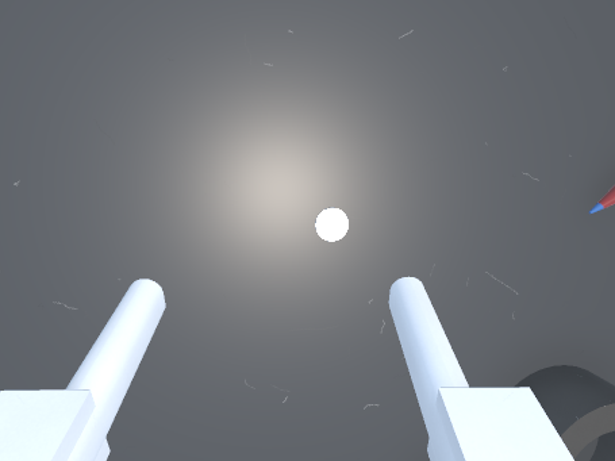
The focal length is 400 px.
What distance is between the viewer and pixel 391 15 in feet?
0.81

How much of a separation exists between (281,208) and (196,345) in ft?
0.33

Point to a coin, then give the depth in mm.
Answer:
(331, 225), 260 mm

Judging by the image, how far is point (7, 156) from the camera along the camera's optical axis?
0.22 m

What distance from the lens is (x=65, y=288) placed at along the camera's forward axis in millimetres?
238

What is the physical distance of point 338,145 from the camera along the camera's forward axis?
0.836ft

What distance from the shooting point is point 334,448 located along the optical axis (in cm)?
28.6

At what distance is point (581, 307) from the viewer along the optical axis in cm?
30.6

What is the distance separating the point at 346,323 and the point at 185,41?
8.09 inches

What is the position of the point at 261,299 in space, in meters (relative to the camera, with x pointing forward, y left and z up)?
(0.261, 0.030, -0.044)

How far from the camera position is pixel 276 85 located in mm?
242

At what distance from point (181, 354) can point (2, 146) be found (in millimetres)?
161

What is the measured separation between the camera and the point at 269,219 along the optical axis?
0.833 ft

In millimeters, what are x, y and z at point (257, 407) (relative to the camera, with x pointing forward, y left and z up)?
(271, 33, -115)
